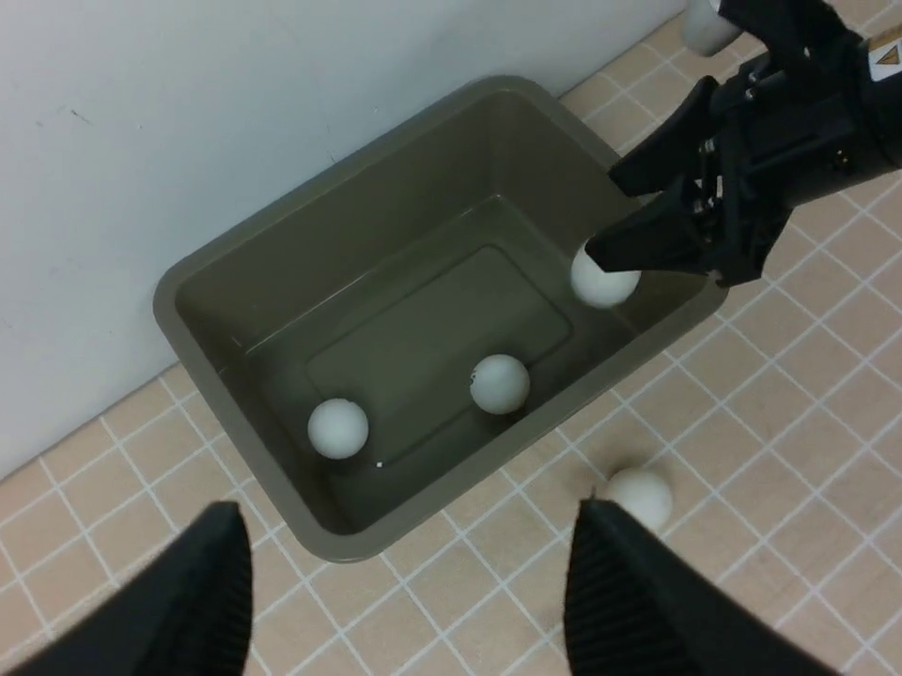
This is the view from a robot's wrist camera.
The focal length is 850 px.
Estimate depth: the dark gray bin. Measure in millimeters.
The dark gray bin sits about 640 mm away.
